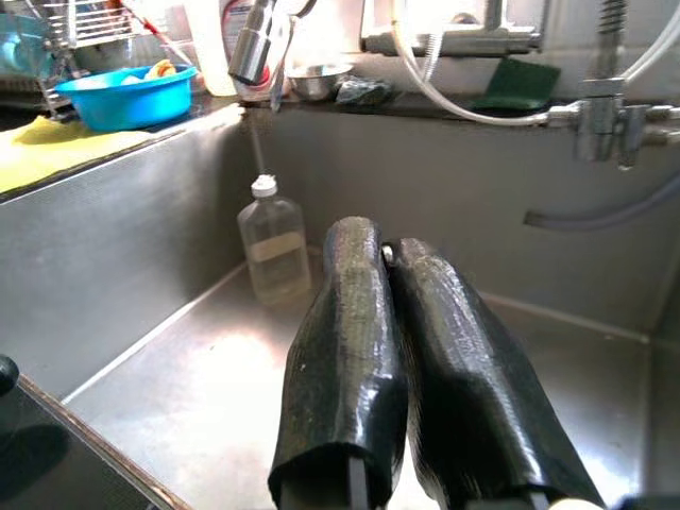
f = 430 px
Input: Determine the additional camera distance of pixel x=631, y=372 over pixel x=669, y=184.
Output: 5.9 cm
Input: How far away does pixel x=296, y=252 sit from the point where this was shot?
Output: 54.8 cm
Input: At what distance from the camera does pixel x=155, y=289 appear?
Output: 52.1 cm
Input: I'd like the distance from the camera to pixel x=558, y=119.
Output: 28.4 cm
